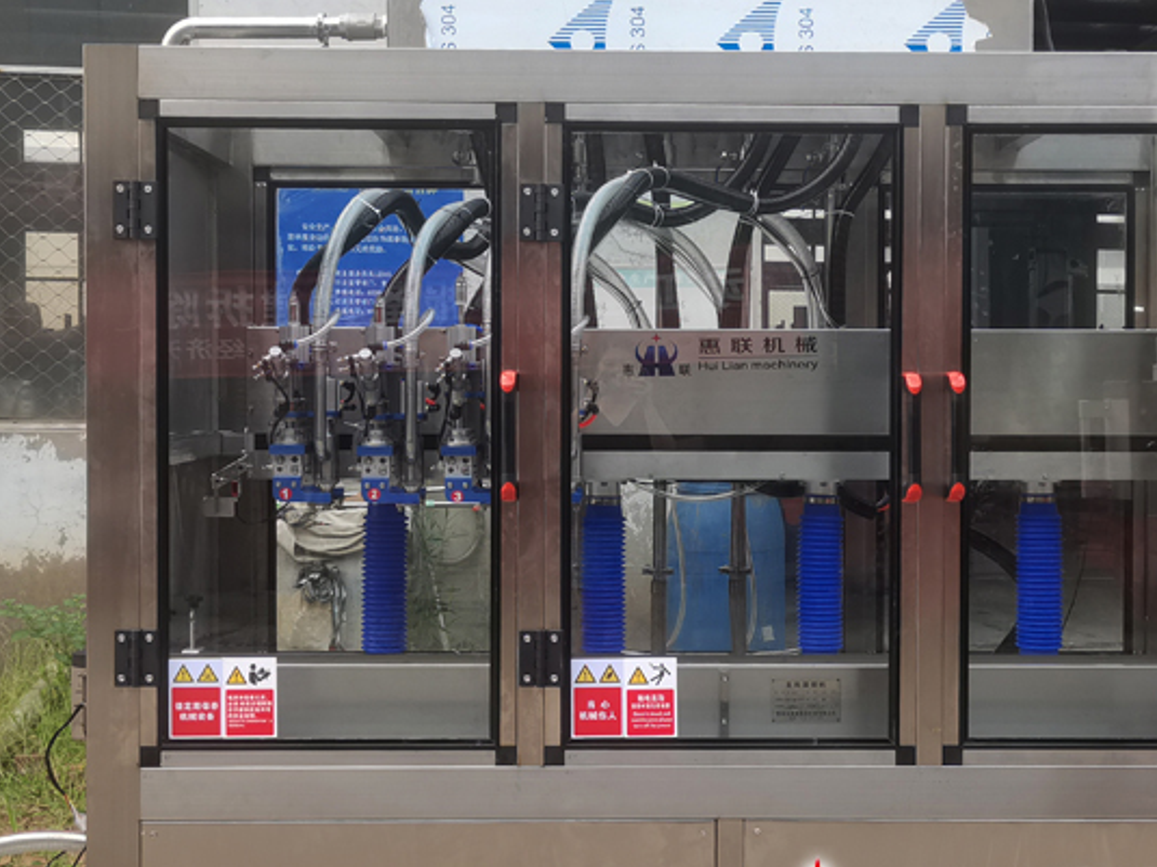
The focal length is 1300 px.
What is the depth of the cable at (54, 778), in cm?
215.0
